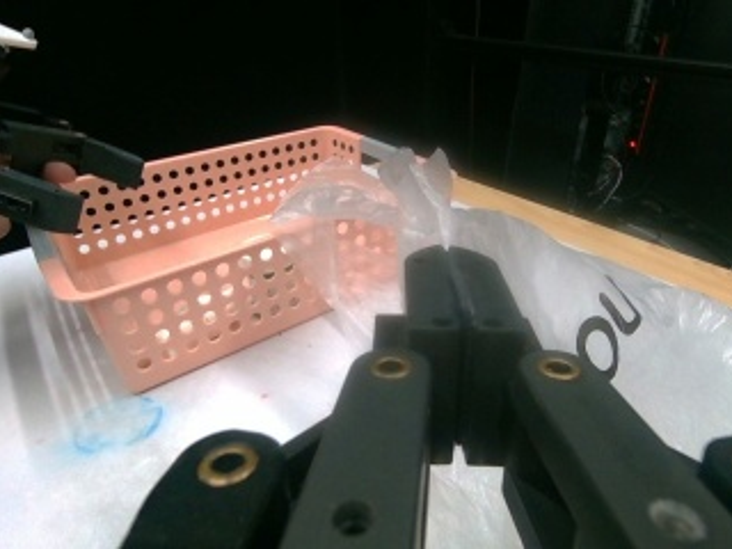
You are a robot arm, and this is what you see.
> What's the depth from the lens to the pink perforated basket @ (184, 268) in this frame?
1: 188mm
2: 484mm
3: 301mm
3
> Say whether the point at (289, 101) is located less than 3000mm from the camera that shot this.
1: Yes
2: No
1
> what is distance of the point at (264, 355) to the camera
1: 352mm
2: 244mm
1
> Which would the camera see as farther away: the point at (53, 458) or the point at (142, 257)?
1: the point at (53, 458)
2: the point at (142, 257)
2
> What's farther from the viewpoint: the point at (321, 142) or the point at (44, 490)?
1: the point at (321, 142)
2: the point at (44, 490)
1
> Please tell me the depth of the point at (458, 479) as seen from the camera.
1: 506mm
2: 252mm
2
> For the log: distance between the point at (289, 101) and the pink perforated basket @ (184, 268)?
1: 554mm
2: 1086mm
2
